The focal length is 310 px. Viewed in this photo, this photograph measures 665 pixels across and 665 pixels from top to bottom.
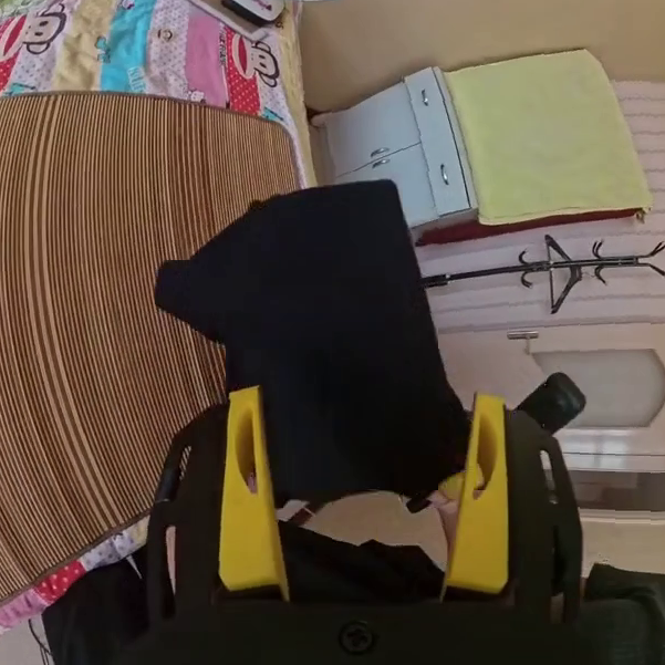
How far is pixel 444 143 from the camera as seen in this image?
50.44 inches

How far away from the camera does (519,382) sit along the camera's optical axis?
63.95 inches

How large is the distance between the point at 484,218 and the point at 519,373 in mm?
927

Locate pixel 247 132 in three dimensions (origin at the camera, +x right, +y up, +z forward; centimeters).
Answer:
(-20.0, 45.5, 62.8)

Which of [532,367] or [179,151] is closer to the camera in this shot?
[179,151]

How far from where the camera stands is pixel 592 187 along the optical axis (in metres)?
1.031

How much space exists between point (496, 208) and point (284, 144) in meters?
1.060

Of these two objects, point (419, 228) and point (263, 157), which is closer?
point (263, 157)

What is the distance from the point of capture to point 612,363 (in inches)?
49.81

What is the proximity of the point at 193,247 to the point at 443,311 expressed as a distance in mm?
1625

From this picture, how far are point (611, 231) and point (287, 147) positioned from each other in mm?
1571

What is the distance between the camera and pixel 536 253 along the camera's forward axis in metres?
1.407

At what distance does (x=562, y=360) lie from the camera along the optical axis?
4.746 ft

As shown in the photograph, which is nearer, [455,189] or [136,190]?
[136,190]

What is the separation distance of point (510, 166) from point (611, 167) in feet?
1.616

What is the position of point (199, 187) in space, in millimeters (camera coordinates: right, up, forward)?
(-249, 274, 533)

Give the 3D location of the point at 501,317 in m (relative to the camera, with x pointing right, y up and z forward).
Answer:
(0.967, 0.120, 1.630)

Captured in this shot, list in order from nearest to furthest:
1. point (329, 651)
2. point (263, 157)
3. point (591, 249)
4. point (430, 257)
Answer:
point (329, 651) → point (263, 157) → point (591, 249) → point (430, 257)

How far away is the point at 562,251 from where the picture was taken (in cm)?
130.1

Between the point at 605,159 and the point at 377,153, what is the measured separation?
113.0cm

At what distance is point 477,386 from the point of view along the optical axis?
1.787 m

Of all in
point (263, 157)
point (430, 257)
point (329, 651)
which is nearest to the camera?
point (329, 651)

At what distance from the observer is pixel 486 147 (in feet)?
4.162
